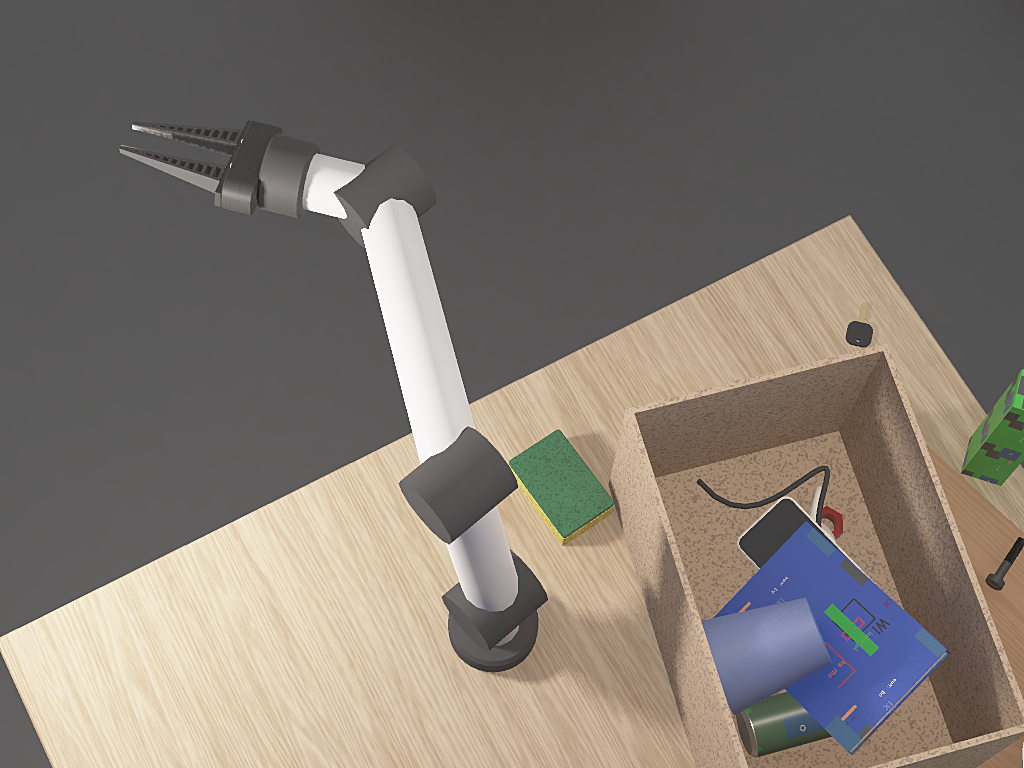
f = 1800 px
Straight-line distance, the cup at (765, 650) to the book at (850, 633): 0.3 feet.
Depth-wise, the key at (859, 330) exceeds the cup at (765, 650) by 1.1 feet.
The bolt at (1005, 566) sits 6.1 feet from the camera.
